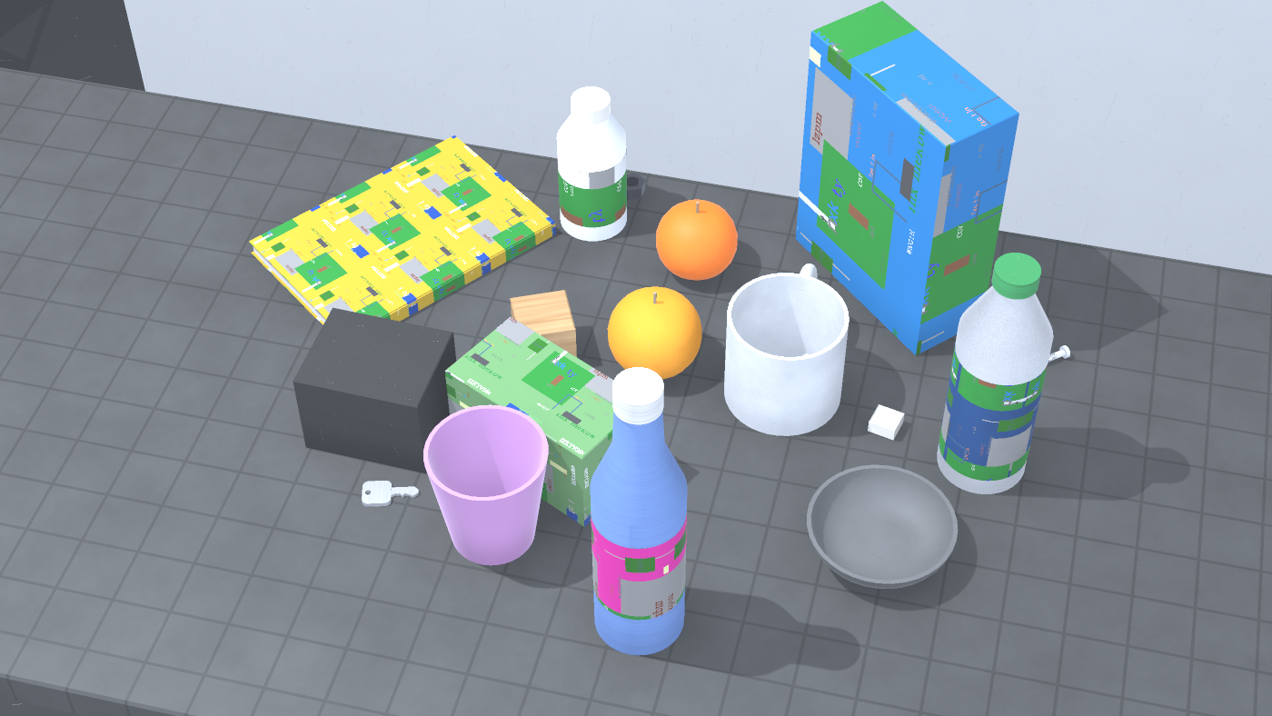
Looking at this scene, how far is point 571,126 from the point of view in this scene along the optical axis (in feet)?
4.95

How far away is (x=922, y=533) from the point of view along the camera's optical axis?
136.3 centimetres

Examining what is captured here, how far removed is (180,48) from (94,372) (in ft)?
2.42

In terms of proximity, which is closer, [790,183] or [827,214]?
[827,214]

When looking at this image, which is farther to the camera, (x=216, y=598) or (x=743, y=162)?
(x=743, y=162)

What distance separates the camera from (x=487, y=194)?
1.59m

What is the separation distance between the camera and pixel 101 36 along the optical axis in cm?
303.9

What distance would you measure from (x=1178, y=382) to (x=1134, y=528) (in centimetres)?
14.7

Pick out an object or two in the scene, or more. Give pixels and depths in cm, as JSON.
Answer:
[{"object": "key", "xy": [383, 492], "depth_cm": 139.2}, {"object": "bottle", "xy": [591, 168], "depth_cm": 151.3}]

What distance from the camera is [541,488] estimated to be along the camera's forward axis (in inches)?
51.90

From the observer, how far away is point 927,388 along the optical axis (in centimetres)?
146.2

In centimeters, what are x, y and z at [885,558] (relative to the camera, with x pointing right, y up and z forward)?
(17.0, -13.7, 135.1)

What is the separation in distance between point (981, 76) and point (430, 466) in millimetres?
823

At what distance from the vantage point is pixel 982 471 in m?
1.38

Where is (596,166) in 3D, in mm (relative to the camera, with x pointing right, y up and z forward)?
(-30, 146, 1512)

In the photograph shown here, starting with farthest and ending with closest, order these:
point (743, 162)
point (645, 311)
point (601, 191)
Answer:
point (743, 162)
point (601, 191)
point (645, 311)

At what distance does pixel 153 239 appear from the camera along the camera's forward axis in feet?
5.16

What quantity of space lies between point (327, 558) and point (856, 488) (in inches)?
14.50
